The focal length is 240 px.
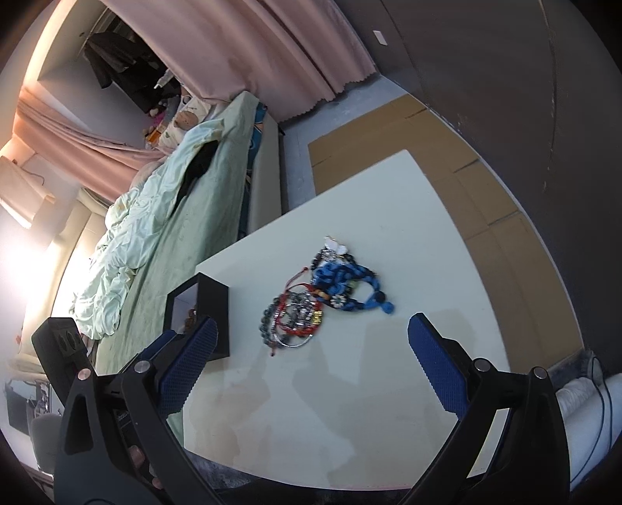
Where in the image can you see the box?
[212,311]

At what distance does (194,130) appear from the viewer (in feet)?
2.519

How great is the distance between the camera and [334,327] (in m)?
0.235

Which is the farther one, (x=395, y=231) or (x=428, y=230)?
(x=395, y=231)

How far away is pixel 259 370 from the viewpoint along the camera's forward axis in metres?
0.259

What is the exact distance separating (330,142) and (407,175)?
1067 mm

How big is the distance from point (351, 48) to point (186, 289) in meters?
1.594

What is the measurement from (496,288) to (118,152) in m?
2.484

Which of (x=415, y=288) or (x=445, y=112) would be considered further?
(x=445, y=112)

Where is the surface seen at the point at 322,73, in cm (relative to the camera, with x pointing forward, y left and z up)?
(124.7, -7.1, 114.4)

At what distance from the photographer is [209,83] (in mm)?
1125

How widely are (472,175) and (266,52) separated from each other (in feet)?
4.344

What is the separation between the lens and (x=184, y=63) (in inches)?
37.90

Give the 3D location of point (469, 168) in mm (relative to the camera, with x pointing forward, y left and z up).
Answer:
(680, -561, 290)

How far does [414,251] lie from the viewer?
0.725ft

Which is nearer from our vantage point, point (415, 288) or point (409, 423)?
point (409, 423)

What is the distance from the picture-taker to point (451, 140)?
0.770 metres

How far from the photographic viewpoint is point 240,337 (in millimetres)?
302
